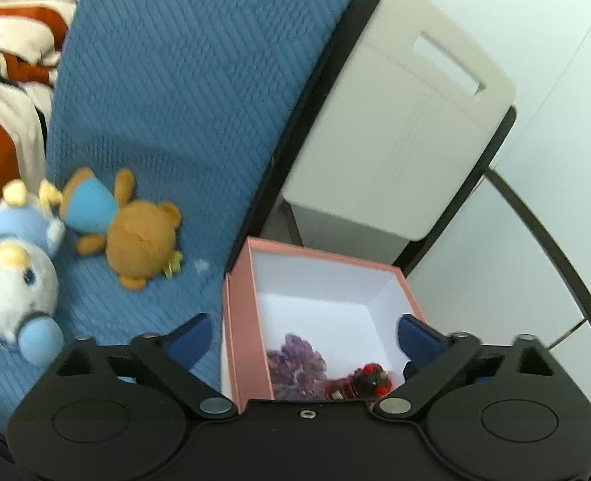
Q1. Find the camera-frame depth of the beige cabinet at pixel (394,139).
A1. By my estimate, the beige cabinet at pixel (394,139) is 420 mm from the camera.

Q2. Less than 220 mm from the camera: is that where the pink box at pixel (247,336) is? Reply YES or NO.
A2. NO

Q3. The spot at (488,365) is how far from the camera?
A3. Looking through the camera, the spot at (488,365) is about 76 mm away.

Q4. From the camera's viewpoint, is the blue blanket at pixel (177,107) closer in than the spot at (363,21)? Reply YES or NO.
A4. NO

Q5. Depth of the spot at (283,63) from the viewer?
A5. The distance between the lens and the spot at (283,63) is 347 mm.

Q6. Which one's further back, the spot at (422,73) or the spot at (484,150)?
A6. Ranking the spot at (422,73) and the spot at (484,150) by depth, the farther comes out as the spot at (484,150).

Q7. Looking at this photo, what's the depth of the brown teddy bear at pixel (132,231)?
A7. The picture puts the brown teddy bear at pixel (132,231) at a depth of 407 mm.

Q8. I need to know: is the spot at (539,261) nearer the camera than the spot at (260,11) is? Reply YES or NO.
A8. NO

